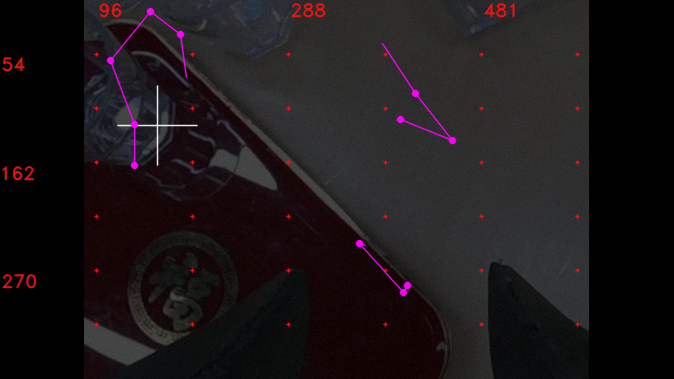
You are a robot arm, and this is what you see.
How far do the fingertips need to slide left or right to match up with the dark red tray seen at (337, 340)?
1.3 inches to the left
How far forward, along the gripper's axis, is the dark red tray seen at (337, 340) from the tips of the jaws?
Approximately 2.2 inches
